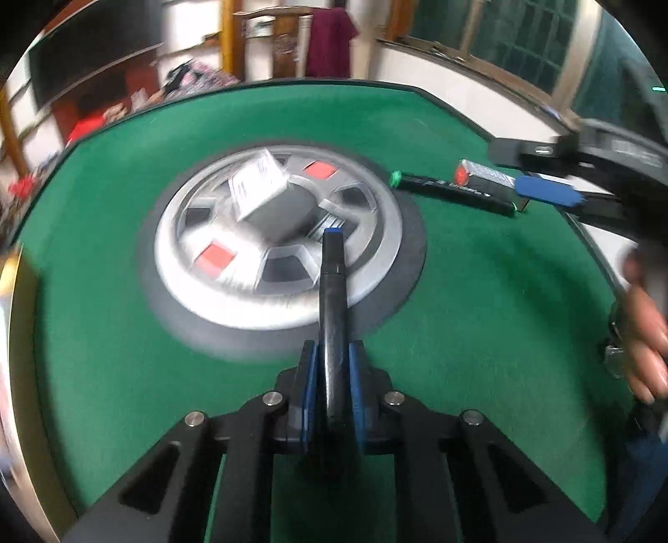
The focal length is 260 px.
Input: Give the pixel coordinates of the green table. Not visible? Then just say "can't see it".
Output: (480, 301)
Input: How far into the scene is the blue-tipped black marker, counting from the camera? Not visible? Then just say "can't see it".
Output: Roughly 13.8cm.
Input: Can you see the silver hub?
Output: Yep.
